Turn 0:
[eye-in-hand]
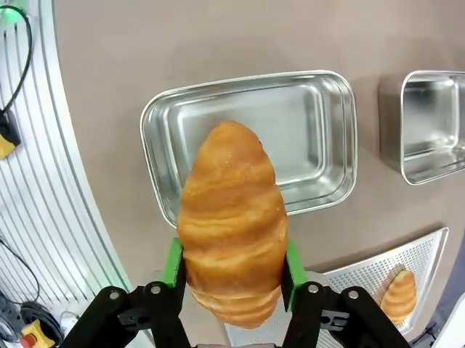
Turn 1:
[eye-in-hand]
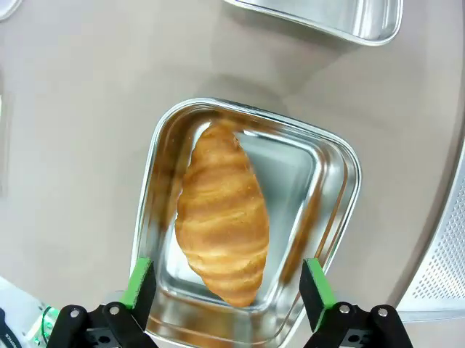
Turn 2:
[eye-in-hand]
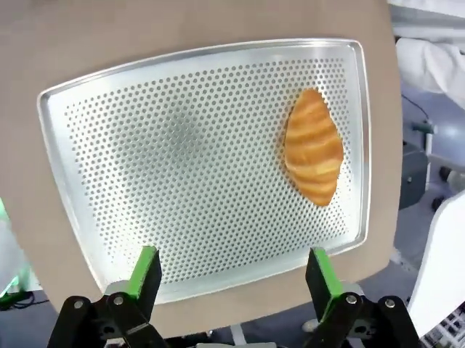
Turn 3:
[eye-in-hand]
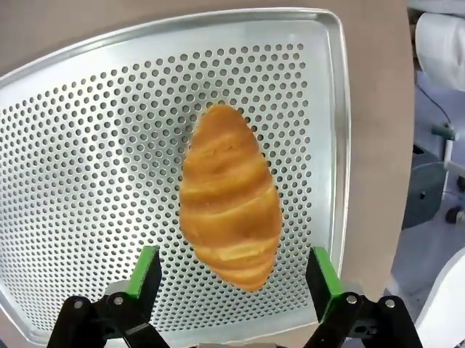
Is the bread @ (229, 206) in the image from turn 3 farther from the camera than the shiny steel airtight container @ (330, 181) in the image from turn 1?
no
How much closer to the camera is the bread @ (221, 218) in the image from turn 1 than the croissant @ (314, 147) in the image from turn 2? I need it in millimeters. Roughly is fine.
109
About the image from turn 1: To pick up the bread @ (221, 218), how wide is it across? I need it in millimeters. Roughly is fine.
63
